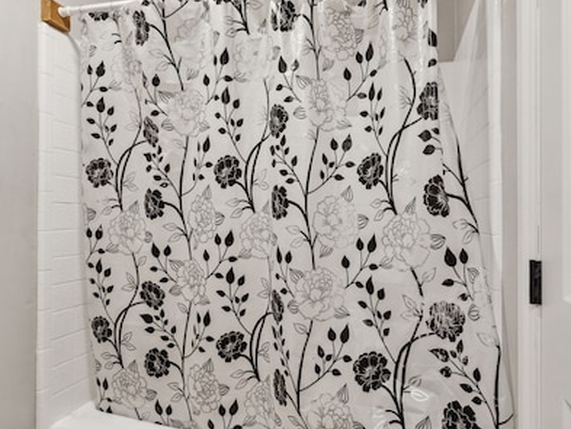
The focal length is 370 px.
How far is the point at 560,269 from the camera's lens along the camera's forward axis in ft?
2.27

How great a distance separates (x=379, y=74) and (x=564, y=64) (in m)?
0.55

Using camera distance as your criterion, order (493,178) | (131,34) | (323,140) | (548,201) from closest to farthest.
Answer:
(548,201) → (493,178) → (323,140) → (131,34)

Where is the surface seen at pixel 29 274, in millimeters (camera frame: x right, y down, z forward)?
(-911, 215, 1343)

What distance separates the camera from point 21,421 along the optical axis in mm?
1302

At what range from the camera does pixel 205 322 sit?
133 centimetres

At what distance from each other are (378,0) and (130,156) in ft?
3.37

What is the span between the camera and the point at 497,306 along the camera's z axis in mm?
1008

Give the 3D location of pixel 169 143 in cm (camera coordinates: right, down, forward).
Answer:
(-43, -26, 138)

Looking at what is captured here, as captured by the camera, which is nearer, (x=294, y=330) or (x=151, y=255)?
(x=294, y=330)

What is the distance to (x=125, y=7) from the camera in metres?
1.42

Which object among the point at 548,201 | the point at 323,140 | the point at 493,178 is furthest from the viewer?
the point at 323,140

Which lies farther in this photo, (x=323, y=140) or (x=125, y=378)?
(x=125, y=378)

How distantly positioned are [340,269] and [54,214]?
3.59 ft

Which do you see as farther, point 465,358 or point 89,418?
point 89,418

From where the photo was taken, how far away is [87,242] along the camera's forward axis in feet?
4.82

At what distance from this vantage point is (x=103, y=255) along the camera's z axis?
1.45 m

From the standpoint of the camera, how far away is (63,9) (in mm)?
1450

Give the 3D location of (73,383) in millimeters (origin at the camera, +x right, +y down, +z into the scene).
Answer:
(-834, 668, 1468)

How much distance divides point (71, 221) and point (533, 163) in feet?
5.13

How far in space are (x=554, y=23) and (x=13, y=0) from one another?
5.27ft

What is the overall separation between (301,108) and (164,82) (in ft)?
1.80

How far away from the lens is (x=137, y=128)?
1.42 metres
